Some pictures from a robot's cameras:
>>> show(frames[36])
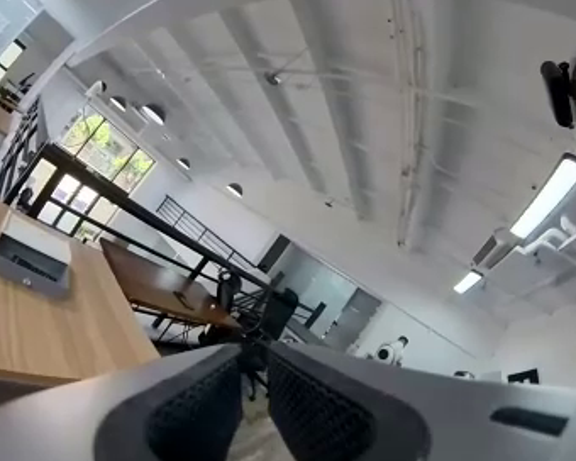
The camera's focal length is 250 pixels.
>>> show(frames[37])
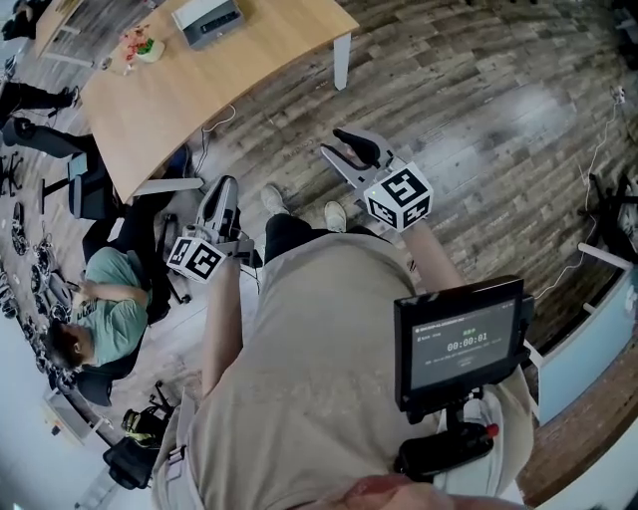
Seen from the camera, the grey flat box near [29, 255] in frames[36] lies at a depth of 54 cm.
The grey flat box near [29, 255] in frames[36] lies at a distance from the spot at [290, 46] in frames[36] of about 360 cm.
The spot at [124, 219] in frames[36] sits 662 cm from the camera.
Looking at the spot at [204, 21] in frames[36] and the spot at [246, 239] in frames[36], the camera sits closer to the spot at [204, 21] in frames[36].
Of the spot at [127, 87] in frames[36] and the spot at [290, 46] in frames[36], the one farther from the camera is the spot at [127, 87] in frames[36].
